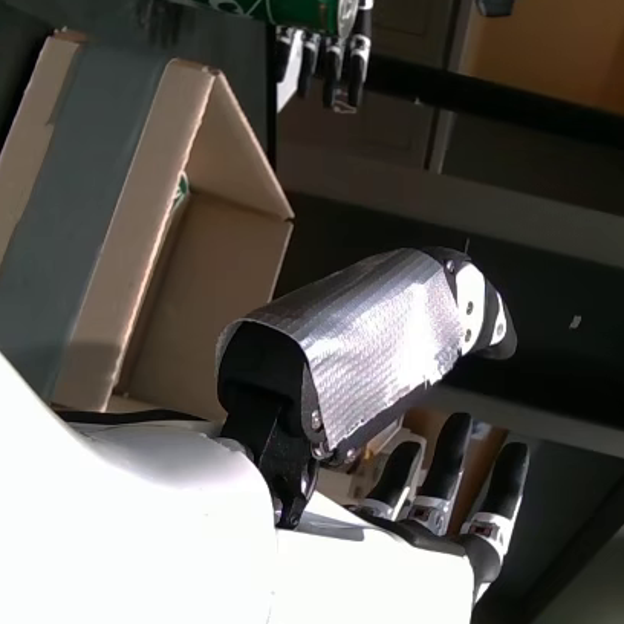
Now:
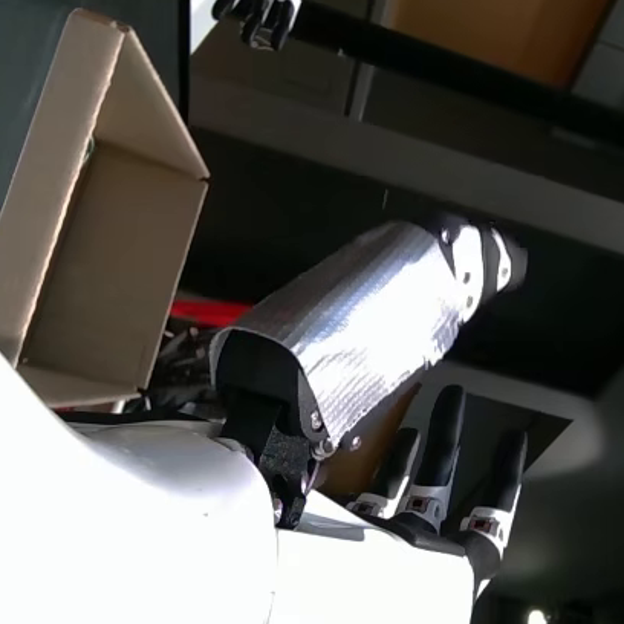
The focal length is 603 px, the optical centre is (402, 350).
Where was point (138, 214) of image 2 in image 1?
[228, 256]
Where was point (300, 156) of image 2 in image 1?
[382, 211]
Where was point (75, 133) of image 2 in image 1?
[170, 167]
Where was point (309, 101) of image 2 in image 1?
[390, 158]
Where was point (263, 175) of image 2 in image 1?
[348, 230]
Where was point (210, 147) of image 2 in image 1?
[297, 207]
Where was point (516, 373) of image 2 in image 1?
[607, 421]
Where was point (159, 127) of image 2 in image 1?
[247, 170]
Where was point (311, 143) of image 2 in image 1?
[392, 197]
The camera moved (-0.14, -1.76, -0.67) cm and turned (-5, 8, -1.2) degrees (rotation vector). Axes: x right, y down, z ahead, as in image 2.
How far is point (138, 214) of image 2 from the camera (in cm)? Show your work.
Same point in image 1: (228, 256)
Lens distortion: small
Corrected for the turn = (228, 256) rotated by (5, -8, 1.2) degrees = (131, 190)
Disparity in y = 190 − 214 = -24 px
Pixels from centre = 190 − 350 = -160 px
Depth = (focal length × move down − pixels from centre × move ahead) / disparity = (603 × (-1.76) − (-160) × (-0.67)) / (-24) = (-1061.28 − 107.2) / (-24) = -1168.48 / (-24) = 48.7 cm
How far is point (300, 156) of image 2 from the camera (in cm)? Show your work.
Same point in image 1: (382, 211)
Lens distortion: small
Corrected for the turn = (382, 211) rotated by (5, -8, 1.2) degrees = (299, 150)
Disparity in y = 150 − 156 = -6 px, too small to triangulate
Depth ≈ 225.0 cm
